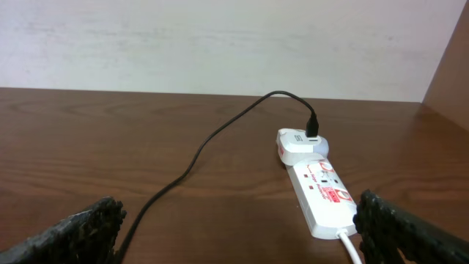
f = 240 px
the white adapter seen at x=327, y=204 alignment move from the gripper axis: 11.4cm to the right, then 12.9cm down.
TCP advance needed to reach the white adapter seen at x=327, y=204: 15.2cm.
